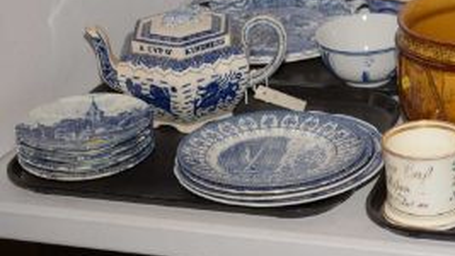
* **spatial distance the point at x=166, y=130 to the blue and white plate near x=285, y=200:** 0.3 m
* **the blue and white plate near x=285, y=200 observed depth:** 2.1 m
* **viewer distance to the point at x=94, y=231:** 2.1 m
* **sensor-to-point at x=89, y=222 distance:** 2.1 m
